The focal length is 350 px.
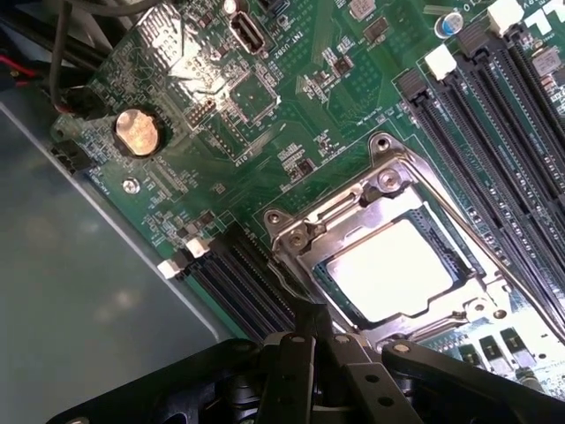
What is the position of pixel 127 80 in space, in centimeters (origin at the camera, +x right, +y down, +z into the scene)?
(-6.5, -5.7, 14.4)

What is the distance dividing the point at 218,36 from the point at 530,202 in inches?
5.24

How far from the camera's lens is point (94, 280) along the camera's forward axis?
166 mm

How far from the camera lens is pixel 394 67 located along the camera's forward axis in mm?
123

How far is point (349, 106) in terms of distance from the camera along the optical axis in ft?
0.432

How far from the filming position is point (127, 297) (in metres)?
0.168

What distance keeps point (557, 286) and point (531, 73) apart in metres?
0.087

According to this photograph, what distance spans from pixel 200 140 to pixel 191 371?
0.310ft

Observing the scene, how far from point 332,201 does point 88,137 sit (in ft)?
0.376

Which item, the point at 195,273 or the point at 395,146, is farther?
the point at 195,273

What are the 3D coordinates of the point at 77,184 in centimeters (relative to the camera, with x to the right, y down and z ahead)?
(-9.6, -1.5, 16.1)

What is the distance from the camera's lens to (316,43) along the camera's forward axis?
0.411 ft

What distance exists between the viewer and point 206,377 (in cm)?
8.8

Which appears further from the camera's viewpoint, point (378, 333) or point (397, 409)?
point (378, 333)

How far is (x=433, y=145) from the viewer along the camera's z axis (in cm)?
12.9

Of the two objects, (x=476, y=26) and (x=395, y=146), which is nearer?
(x=476, y=26)

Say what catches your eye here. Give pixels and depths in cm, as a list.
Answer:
- cover (360, 224): 14.2 cm
- matt grey case wall (87, 300): 16.8 cm
- round coppery battery (139, 132): 14.7 cm
- cpu (387, 265): 14.6 cm

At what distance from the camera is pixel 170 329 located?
0.559 ft
